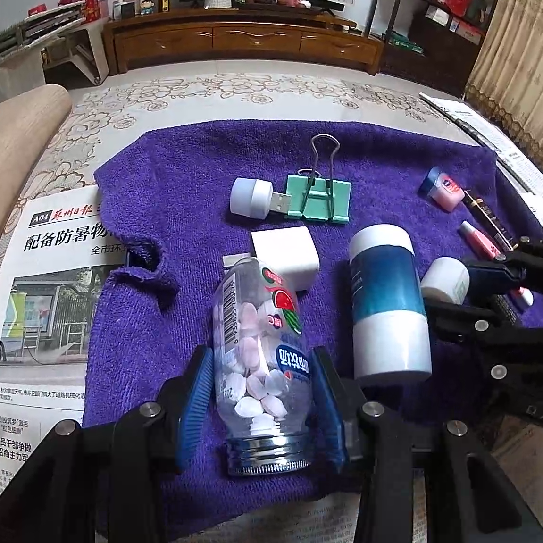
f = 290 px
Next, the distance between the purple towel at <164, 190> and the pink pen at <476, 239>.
roughly 22.4 cm
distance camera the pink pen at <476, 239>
I'd estimate 17.5 cm.
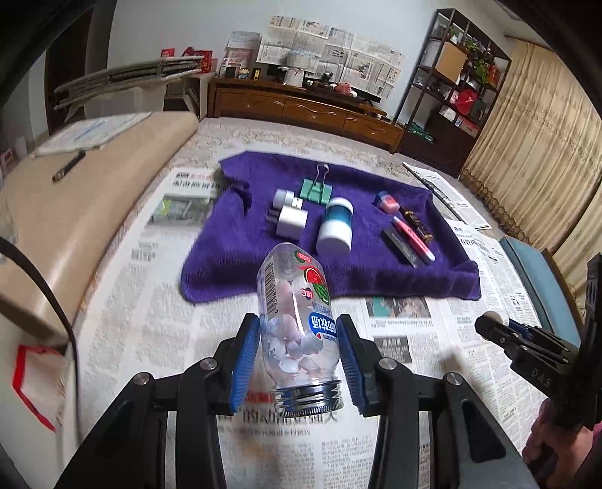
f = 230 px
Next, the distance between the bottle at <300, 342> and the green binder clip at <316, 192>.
roughly 25.8 cm
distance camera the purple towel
I'd estimate 19.8 cm.
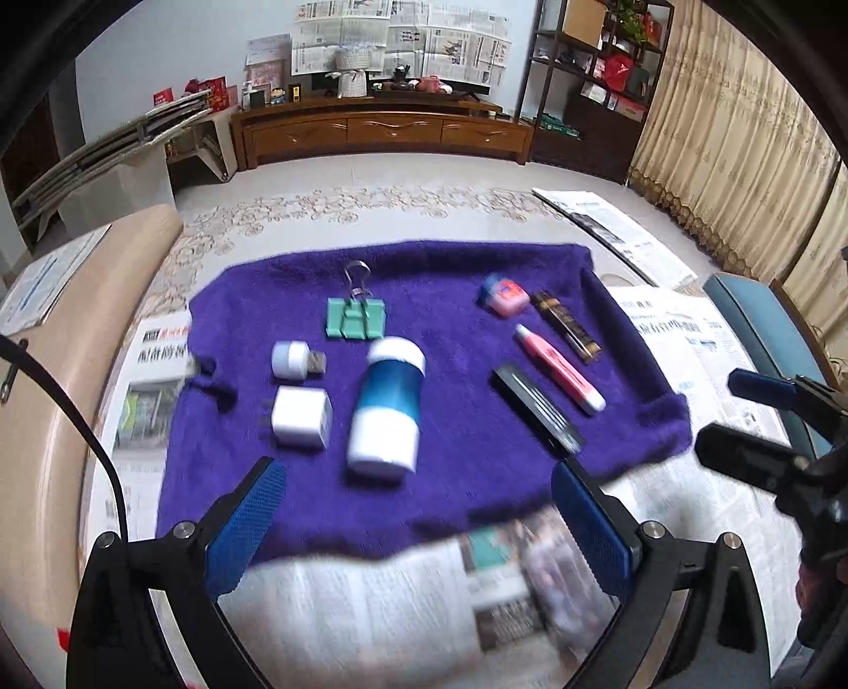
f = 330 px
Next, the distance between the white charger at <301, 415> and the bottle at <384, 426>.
roughly 4.8 cm
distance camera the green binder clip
I'd estimate 23.0 cm.
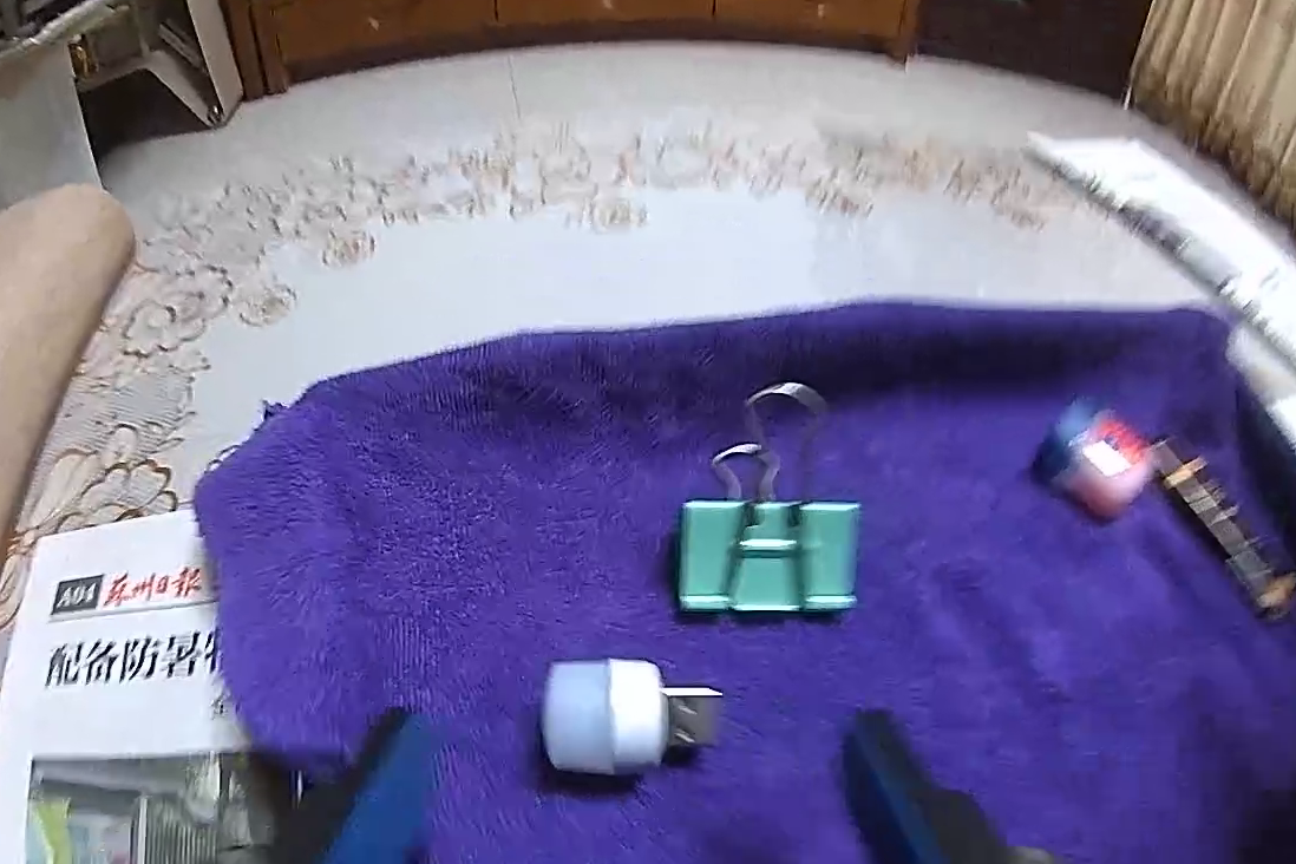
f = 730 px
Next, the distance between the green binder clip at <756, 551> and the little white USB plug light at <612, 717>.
roughly 5.6 cm
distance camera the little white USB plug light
I'd estimate 13.7 cm.
